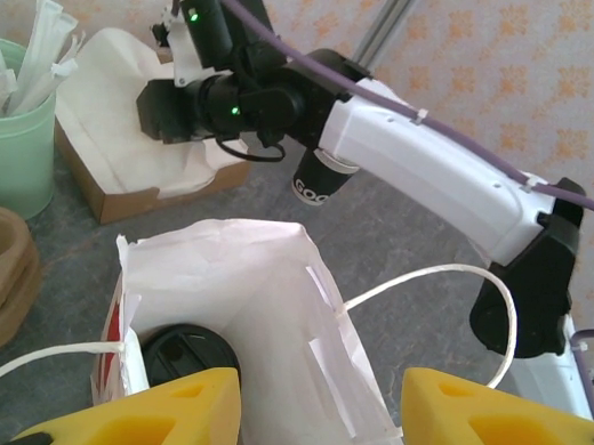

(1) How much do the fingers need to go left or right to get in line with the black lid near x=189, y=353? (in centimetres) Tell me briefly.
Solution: Probably 10.3 centimeters left.
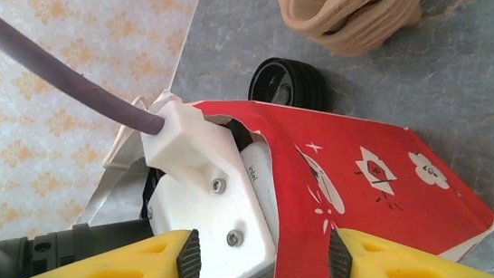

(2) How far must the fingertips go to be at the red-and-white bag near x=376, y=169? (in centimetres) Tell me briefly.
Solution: The fingertips are 14.1 centimeters from the red-and-white bag near x=376, y=169.
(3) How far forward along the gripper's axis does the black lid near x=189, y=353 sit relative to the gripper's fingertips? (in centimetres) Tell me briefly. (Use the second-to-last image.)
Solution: 20.3 centimeters ahead.
